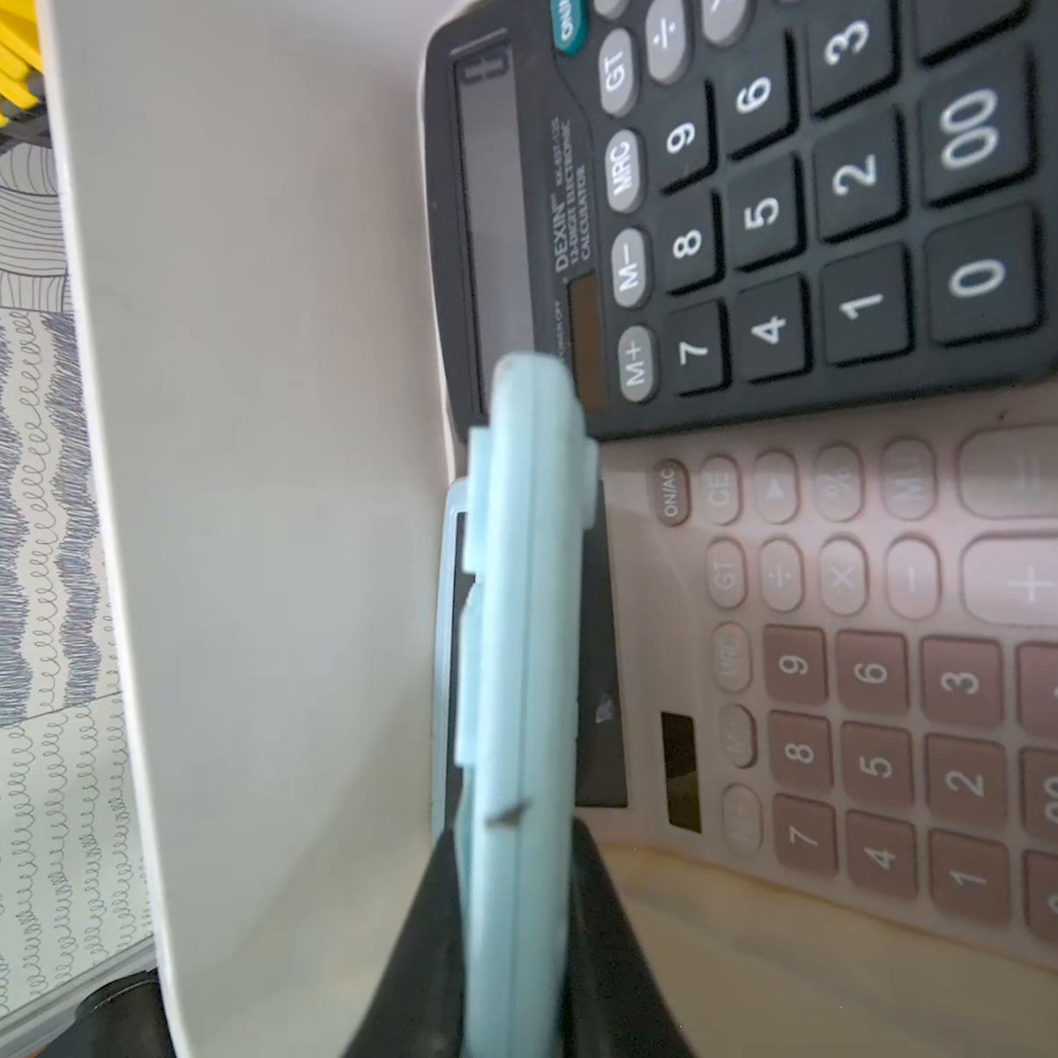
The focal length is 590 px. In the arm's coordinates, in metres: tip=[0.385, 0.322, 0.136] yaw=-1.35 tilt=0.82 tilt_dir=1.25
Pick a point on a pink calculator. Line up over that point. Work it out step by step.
Pink calculator: pixel (950, 696)
Where the gripper would land: (732, 697)
Error right in the picture ≈ 0.047 m
Error up in the picture ≈ 0.010 m
Picture right, in the arm's axes = (cos(yaw), sin(yaw)) = (cos(-1.35), sin(-1.35)) = (0.219, -0.976)
Picture up, in the arm's axes = (-sin(yaw), cos(yaw)) = (0.976, 0.219)
Move = error right · picture right + error up · picture up = 0.047 · (0.219, -0.976) + 0.010 · (0.976, 0.219) = (0.020, -0.044) m
Goal = tip + move = (0.385, 0.322) + (0.020, -0.044) = (0.405, 0.278) m
Distance to move = √(0.020² + (-0.044)²) = 0.048 m
Lined up before the move (within 0.02 m)? 0.048 ≥ 0.02, so no
